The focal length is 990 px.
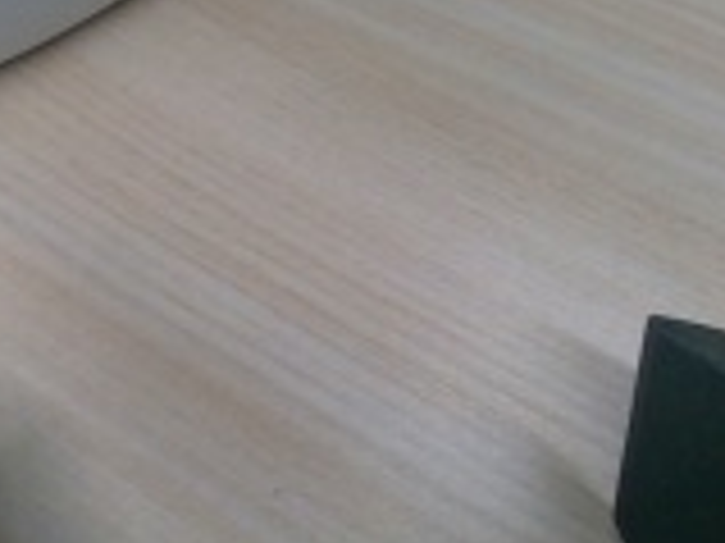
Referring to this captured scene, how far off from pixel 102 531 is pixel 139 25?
7.1cm

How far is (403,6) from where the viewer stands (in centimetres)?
14.4

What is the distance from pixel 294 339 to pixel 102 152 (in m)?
0.04

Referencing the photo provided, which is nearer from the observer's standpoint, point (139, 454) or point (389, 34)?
point (139, 454)

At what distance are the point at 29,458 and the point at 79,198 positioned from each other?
34mm

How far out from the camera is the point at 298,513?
0.10 m

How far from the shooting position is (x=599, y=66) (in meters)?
0.14

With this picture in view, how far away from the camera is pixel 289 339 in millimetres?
113

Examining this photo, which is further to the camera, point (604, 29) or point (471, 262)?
point (604, 29)

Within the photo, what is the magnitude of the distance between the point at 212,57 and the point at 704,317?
0.07 meters

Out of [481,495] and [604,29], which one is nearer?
[481,495]

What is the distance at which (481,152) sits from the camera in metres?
0.13

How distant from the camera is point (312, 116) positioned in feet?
0.43

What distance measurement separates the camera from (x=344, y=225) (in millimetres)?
123

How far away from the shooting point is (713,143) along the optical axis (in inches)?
5.43

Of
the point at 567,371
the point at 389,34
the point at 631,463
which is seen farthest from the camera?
the point at 389,34

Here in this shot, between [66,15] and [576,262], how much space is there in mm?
71

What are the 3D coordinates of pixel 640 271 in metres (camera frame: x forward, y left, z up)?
(0.125, -0.032, 0.000)

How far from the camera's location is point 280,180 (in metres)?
0.12

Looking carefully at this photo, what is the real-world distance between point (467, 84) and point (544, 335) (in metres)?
0.04

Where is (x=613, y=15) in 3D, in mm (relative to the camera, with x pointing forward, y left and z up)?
(148, -34, 36)

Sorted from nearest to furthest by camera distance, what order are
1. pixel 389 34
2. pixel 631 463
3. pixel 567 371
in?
pixel 631 463
pixel 567 371
pixel 389 34

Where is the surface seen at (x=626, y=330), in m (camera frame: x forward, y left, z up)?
(0.121, -0.029, -0.007)
